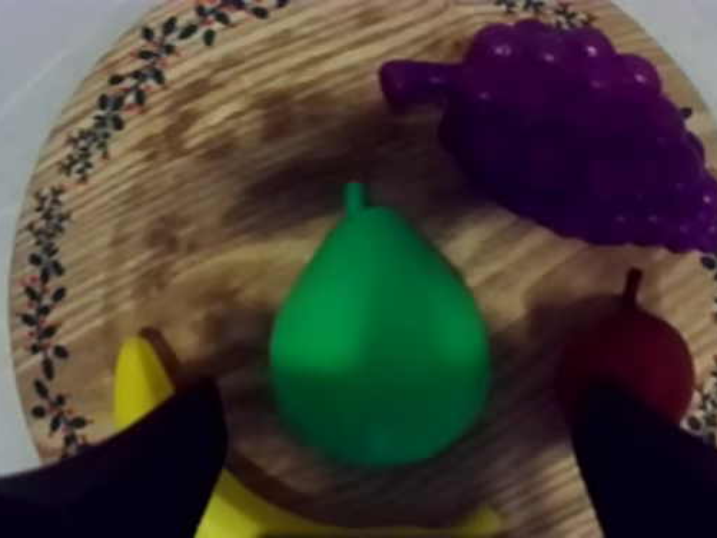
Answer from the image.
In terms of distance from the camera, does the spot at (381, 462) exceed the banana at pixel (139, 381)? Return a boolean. False
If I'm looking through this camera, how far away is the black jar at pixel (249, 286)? Not in view.
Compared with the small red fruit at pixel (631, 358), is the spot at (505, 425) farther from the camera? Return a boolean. True
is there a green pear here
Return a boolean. True
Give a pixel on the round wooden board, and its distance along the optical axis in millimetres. (168, 186), 201 mm
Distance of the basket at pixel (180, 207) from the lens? No basket visible.
